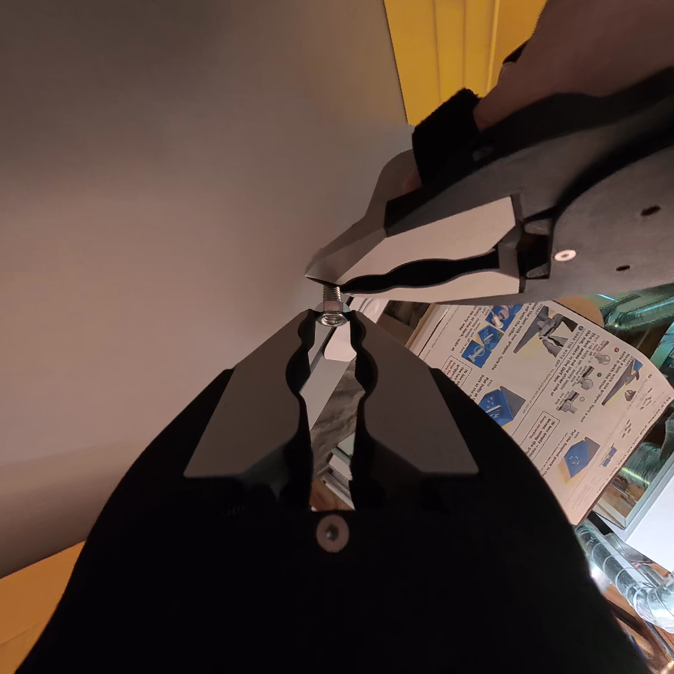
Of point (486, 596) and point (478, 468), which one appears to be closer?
point (486, 596)

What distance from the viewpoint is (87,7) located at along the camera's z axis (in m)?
0.12

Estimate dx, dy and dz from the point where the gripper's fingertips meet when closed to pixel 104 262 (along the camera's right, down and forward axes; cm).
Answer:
(-14.2, -3.1, 2.2)

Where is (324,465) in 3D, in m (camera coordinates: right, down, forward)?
(-0.192, 1.979, 4.360)

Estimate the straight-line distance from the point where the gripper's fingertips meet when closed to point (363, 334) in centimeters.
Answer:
4.3

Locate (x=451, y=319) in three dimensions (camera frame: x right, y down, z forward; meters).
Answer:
(0.171, -0.025, 0.421)

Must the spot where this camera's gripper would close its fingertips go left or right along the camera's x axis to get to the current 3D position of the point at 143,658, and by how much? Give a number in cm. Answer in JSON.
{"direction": "left", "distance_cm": 2.4}

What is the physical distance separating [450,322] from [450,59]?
290 millimetres

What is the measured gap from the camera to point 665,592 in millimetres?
1796

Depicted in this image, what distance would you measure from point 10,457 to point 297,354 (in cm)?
23.0

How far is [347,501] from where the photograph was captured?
4380mm

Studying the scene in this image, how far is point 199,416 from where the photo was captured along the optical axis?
77mm

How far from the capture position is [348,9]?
21.9 centimetres

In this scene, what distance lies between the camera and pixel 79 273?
166mm

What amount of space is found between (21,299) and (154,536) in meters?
0.18

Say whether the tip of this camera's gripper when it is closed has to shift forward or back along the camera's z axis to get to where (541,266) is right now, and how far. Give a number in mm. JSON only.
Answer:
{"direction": "back", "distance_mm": 40}

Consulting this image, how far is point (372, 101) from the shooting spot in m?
0.29

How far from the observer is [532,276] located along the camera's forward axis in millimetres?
119

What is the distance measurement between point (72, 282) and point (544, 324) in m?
0.52

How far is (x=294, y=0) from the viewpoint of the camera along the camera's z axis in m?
0.19

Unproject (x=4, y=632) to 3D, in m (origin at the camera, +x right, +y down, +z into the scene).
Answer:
(-0.228, 0.203, 0.194)

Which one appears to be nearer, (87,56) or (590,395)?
(87,56)

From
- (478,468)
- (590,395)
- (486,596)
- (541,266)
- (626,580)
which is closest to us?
(486,596)

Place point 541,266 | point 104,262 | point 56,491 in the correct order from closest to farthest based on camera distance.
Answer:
point 541,266
point 104,262
point 56,491

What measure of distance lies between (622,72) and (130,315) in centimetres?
26.3

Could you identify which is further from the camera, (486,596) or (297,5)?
(297,5)

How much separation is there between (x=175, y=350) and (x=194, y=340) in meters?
0.02
